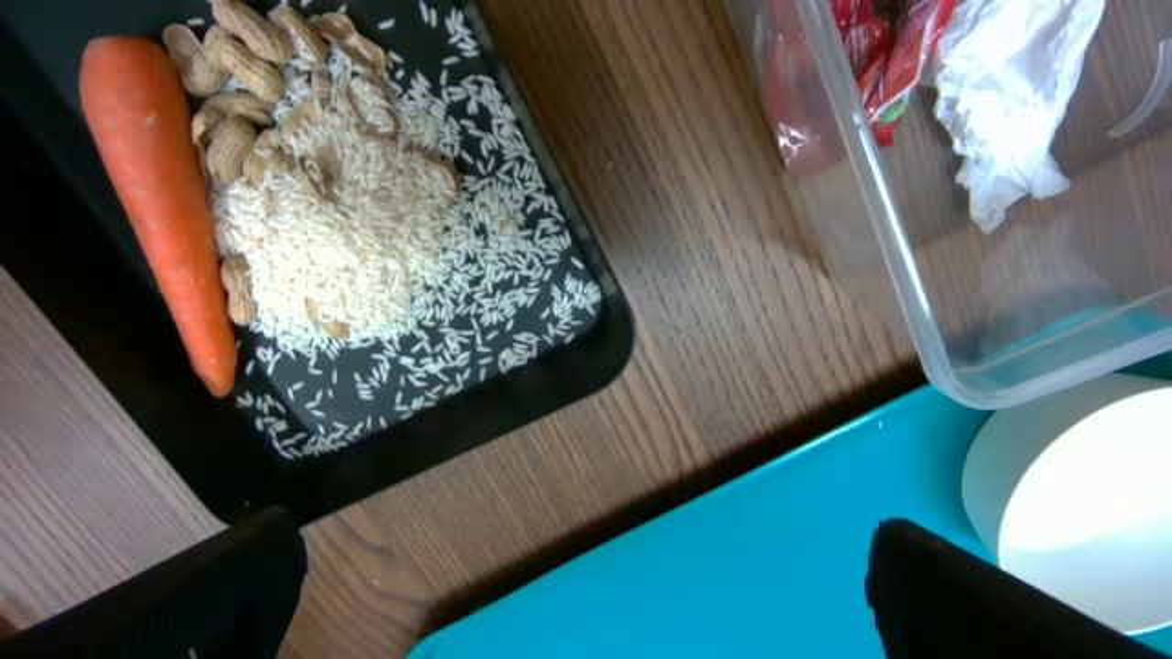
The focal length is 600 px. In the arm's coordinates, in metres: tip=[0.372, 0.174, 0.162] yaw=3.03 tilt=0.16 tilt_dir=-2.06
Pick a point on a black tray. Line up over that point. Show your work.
Black tray: pixel (70, 255)
Where the gripper would land: (563, 293)
Offset right in the image: about -0.188 m
Offset up in the image: about 0.019 m
Image right, in the arm's axes = (cos(yaw), sin(yaw)) = (cos(3.03), sin(3.03)) = (-0.994, 0.111)
Image up, in the arm's axes = (-sin(yaw), cos(yaw)) = (-0.111, -0.994)
Move = offset right * image right + offset up * image up = -0.188 * (-0.994, 0.111) + 0.019 * (-0.111, -0.994) = (0.185, -0.040) m
New position = tip + move = (0.372, 0.174) + (0.185, -0.040) = (0.557, 0.134) m
Length of the move = sqrt(0.185^2 + (-0.040)^2) = 0.189 m
Lined up before the move (within 0.02 m)? 0.189 >= 0.02, so no
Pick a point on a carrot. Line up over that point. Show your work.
Carrot: pixel (136, 110)
Where the gripper would land: (563, 293)
Offset right in the image: about -0.145 m
Offset up in the image: about 0.070 m
Image right, in the arm's axes = (cos(yaw), sin(yaw)) = (cos(3.03), sin(3.03)) = (-0.994, 0.111)
Image up, in the arm's axes = (-sin(yaw), cos(yaw)) = (-0.111, -0.994)
Move = offset right * image right + offset up * image up = -0.145 * (-0.994, 0.111) + 0.070 * (-0.111, -0.994) = (0.136, -0.086) m
New position = tip + move = (0.372, 0.174) + (0.136, -0.086) = (0.508, 0.088) m
Length of the move = sqrt(0.136^2 + (-0.086)^2) = 0.161 m
Lined up before the move (within 0.02 m)? 0.161 >= 0.02, so no
